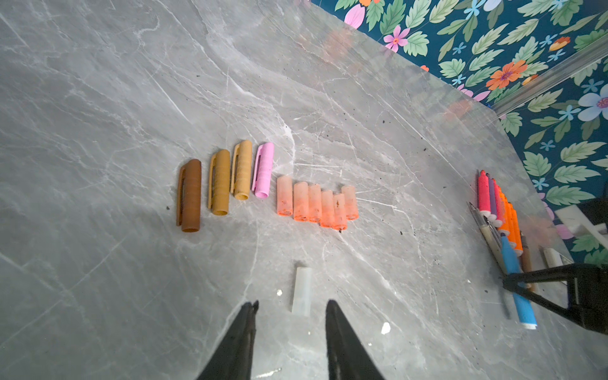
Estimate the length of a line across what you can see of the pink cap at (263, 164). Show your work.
Real size ≈ 5.6 cm
Edges: (259, 197), (266, 143)
Size in pixels = √((266 − 259)² + (197 − 143)²) = 54 px
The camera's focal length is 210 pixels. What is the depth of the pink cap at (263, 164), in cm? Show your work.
Distance = focal length × real size ÷ size in pixels = 210 × 5.6 ÷ 54 = 21.8 cm
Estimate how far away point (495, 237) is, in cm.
36.4
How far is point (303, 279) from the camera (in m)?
0.194
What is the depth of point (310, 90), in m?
0.307
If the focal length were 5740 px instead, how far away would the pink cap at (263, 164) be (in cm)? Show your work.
Distance = focal length × real size ÷ size in pixels = 5740 × 5.6 ÷ 54 = 595.3 cm
